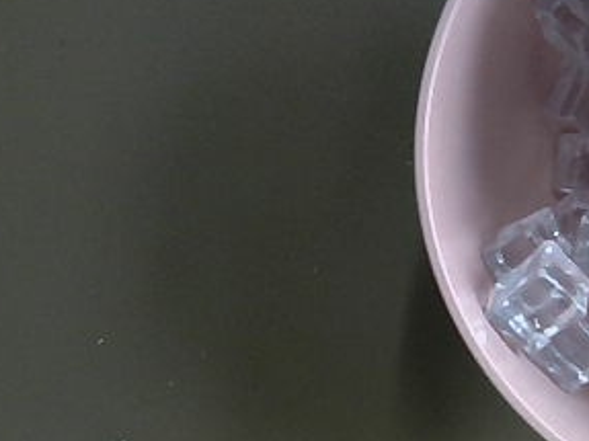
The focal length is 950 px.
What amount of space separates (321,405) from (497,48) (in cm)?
15.0

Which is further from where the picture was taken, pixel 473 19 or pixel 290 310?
pixel 290 310

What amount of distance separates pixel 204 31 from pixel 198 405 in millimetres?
143

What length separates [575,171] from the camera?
31.8 centimetres

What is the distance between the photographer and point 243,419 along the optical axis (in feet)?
1.20

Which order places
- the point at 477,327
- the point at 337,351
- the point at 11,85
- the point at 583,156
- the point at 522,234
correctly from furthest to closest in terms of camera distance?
the point at 11,85, the point at 337,351, the point at 583,156, the point at 522,234, the point at 477,327

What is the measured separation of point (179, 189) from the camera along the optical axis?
0.38 m

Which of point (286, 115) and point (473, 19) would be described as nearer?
point (473, 19)

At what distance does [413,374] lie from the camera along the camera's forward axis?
351mm

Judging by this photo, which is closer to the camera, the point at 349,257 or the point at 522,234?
the point at 522,234

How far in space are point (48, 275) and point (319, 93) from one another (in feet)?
0.42

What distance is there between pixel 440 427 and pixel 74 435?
0.468ft

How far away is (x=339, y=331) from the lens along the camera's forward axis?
0.36 metres

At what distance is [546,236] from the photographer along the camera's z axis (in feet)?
0.95

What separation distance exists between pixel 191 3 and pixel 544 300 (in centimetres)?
18.5

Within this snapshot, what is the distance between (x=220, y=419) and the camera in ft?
1.20

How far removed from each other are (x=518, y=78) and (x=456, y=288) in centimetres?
8.9

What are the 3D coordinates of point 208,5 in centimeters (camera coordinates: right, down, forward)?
(-3.2, -8.1, 37.6)

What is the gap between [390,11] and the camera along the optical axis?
0.36m

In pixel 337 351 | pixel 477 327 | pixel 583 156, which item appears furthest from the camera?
pixel 337 351

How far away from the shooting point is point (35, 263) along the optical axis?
0.39m

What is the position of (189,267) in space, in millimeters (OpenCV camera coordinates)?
(-40, 18, 373)

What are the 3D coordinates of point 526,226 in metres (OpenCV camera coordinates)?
(0.072, 0.002, 0.291)
